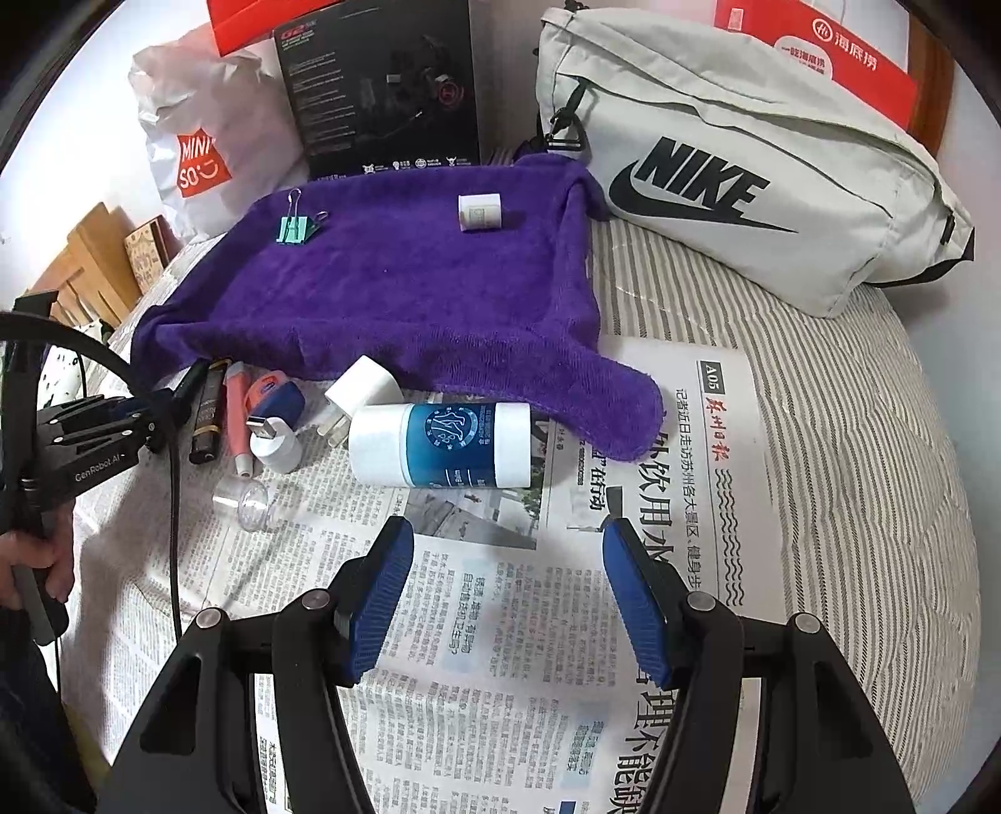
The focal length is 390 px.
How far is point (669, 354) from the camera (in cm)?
20.1
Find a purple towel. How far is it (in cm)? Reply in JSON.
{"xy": [492, 315], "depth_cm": 22.1}
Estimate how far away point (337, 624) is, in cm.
6.8
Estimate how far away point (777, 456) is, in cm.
16.9
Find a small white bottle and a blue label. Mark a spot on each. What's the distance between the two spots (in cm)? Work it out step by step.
Small white bottle: at (398, 444), depth ~ 14.7 cm
Blue label: at (450, 439), depth ~ 14.6 cm
Offset in the image plane ~ 2.1 cm
Depth offset = 14.7 - 14.6 = 0.1 cm
Total distance = sqrt(offset in the image plane**2 + depth offset**2) = sqrt(2.1**2 + 0.1**2) = 2.1 cm
